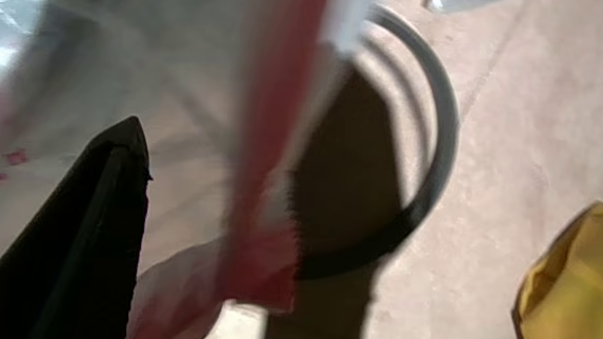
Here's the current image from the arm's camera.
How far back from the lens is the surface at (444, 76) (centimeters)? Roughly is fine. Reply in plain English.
Along the camera's viewing axis, the surface at (444, 76) is 59 centimeters out.

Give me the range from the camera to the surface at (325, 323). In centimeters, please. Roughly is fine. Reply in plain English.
In camera coordinates, the surface at (325, 323) has a depth of 66 centimeters.

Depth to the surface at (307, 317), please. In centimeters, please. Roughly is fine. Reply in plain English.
Along the camera's viewing axis, the surface at (307, 317) is 65 centimeters out.

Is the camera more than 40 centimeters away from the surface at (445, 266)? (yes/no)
yes

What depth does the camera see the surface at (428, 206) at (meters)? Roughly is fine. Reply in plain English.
The depth of the surface at (428, 206) is 0.63 meters.

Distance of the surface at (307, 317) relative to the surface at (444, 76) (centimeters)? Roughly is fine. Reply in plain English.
The surface at (444, 76) and the surface at (307, 317) sit about 26 centimeters from each other.

